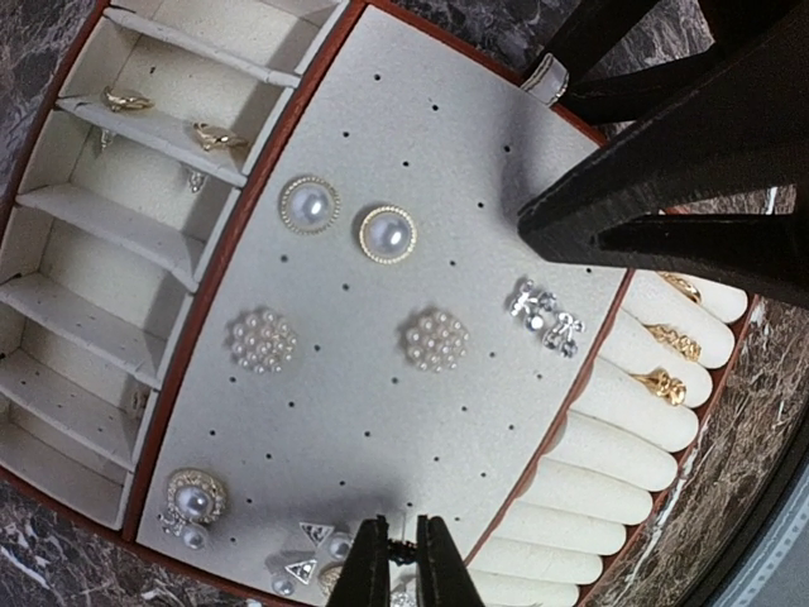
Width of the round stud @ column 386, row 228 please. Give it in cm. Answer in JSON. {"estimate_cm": 1.2}
